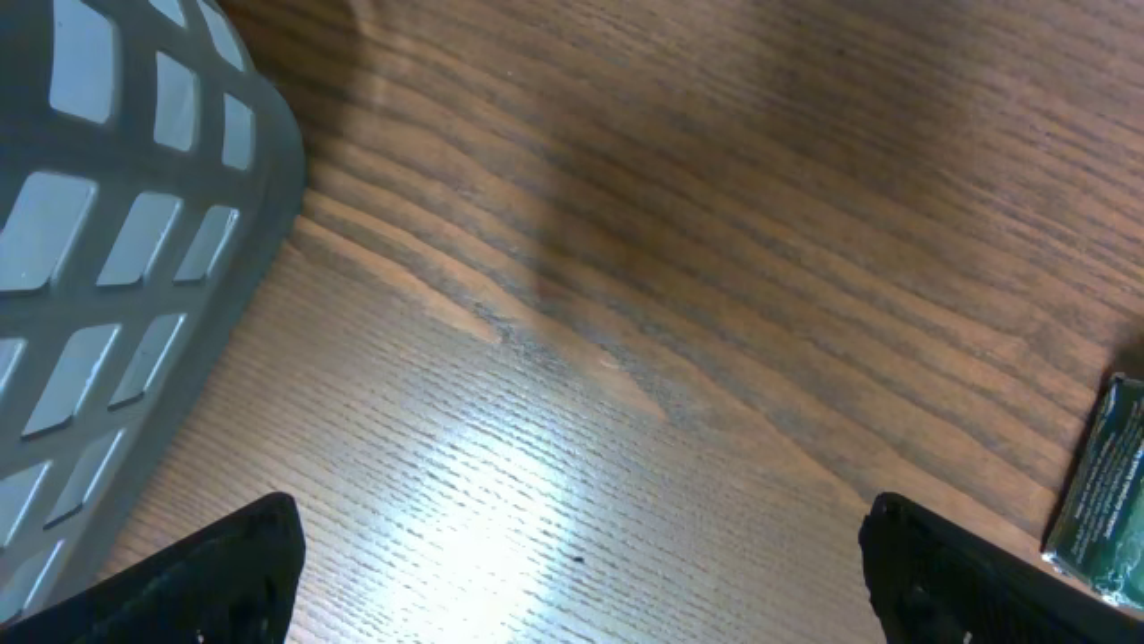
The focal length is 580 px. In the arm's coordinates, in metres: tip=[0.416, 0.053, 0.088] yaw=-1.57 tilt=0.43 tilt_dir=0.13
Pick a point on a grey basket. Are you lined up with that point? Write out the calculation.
Grey basket: pixel (152, 142)
Going straight down, the gripper lands at: (592, 415)
Offset right in the image: about -0.089 m
Offset up in the image: about 0.070 m
Image right, in the arm's axes = (cos(yaw), sin(yaw)) = (cos(-1.57), sin(-1.57)) = (0.001, -1.000)
Image up, in the arm's axes = (-sin(yaw), cos(yaw)) = (1.000, 0.001)
Move = offset right * image right + offset up * image up = -0.089 * (0.001, -1.000) + 0.070 * (1.000, 0.001) = (0.070, 0.089) m
New position = tip + move = (0.416, 0.053) + (0.070, 0.089) = (0.486, 0.142) m
Length of the move = sqrt(0.070^2 + 0.089^2) = 0.113 m
Lined up (within 0.02 m)? 0.113 >= 0.02, so no
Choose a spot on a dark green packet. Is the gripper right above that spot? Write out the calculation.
Dark green packet: pixel (1094, 546)
Going straight down, the gripper lands at: (592, 415)
Offset right in the image: about 0.151 m
Offset up in the image: about -0.033 m
Image right, in the arm's axes = (cos(yaw), sin(yaw)) = (cos(-1.57), sin(-1.57)) = (0.001, -1.000)
Image up, in the arm's axes = (-sin(yaw), cos(yaw)) = (1.000, 0.001)
Move = offset right * image right + offset up * image up = 0.151 * (0.001, -1.000) + (-0.033) * (1.000, 0.001) = (-0.033, -0.151) m
New position = tip + move = (0.416, 0.053) + (-0.033, -0.151) = (0.383, -0.098) m
Length of the move = sqrt((-0.033)^2 + (-0.151)^2) = 0.155 m
Lined up (within 0.02 m)? 0.155 >= 0.02, so no
